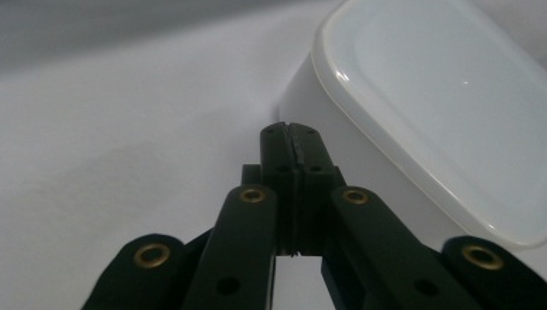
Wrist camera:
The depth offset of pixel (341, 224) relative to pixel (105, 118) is -7.1 centimeters.
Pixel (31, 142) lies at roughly 12.9 centimeters from the camera.
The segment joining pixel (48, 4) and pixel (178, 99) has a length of 8.2 centimeters.
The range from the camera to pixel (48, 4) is 15.4 centimeters.
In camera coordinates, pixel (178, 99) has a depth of 15.9 centimeters.
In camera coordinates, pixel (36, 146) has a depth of 12.9 centimeters.
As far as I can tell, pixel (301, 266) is 14.9 centimeters from the camera.
